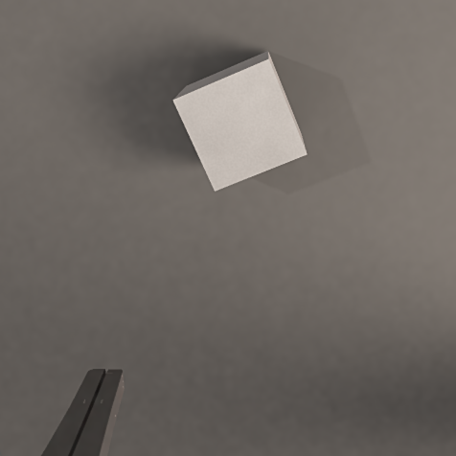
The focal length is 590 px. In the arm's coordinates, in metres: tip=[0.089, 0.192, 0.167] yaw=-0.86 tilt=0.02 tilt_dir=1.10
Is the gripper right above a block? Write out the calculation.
Block: pixel (240, 122)
Spot straight below the gripper: (195, 168)
Offset right in the image ≈ 0.022 m
Offset up in the image ≈ 0.027 m
Image right, in the arm's axes = (cos(yaw), sin(yaw)) = (cos(-0.86), sin(-0.86)) = (0.652, -0.758)
Image up, in the arm's axes = (-sin(yaw), cos(yaw)) = (0.758, 0.652)
Move = offset right × image right + offset up × image up = 0.022 × (0.652, -0.758) + 0.027 × (0.758, 0.652) = (0.035, 0.001) m
Target = tip + move = (0.089, 0.192) + (0.035, 0.001) = (0.124, 0.193) m
Length of the move = √(0.035² + 0.001²) = 0.035 m
Lined up (within 0.02 m)? 0.035 ≥ 0.02, so no
